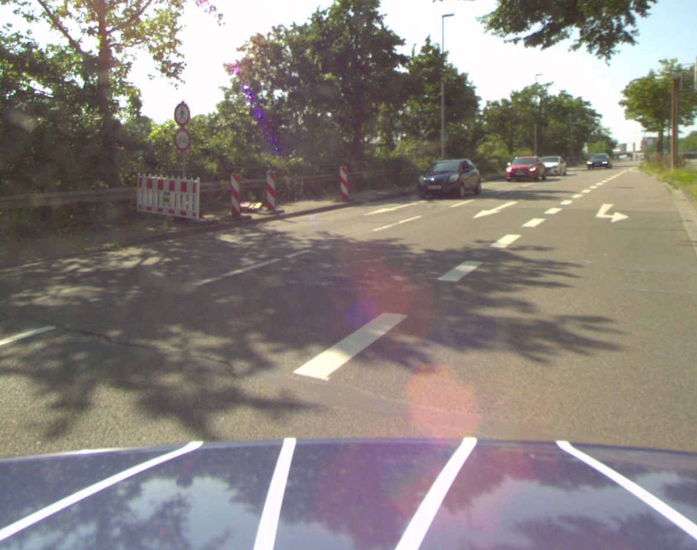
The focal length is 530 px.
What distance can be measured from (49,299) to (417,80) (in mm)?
22856

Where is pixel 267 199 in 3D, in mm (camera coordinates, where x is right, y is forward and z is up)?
(-2799, 17695, 2555)

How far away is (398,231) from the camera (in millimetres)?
12616

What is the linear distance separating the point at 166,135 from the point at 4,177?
6640 mm

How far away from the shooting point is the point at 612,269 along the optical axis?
8383 mm

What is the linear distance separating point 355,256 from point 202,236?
167 inches

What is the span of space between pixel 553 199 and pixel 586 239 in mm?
9489

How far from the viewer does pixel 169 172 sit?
15.2m

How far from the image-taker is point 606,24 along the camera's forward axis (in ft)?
45.4

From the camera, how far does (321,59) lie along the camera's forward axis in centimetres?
2410

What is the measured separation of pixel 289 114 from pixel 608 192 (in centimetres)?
1386

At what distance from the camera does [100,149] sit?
45.4 ft

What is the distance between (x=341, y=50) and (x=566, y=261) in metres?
19.0

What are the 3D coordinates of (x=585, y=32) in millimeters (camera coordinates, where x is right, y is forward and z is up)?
(6028, 13468, 6226)

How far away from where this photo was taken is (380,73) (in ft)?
82.9

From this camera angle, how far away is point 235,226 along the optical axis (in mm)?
13178

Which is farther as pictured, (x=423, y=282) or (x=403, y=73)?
(x=403, y=73)

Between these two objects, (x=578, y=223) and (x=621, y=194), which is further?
(x=621, y=194)

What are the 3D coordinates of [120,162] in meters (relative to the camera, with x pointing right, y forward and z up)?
(-5.94, 12.99, 2.88)

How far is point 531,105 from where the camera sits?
64.5 meters

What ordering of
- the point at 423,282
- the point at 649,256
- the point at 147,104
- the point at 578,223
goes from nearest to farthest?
the point at 423,282 → the point at 649,256 → the point at 578,223 → the point at 147,104

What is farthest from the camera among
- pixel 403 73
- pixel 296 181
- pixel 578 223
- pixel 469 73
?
pixel 469 73

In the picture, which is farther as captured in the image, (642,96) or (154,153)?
(642,96)
